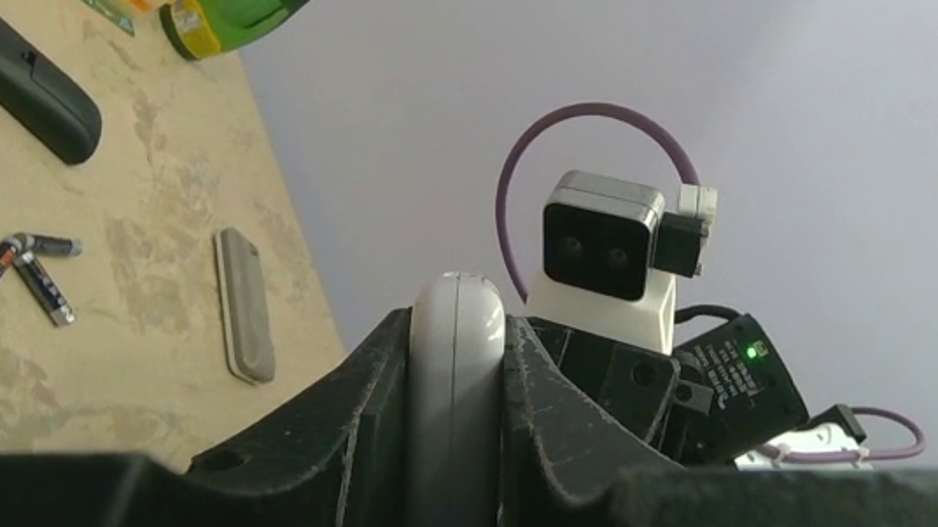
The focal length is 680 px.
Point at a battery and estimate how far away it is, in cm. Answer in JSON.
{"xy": [39, 282], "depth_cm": 34.5}
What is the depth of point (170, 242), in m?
0.503
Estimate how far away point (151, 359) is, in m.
0.425
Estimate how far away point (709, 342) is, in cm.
31.6
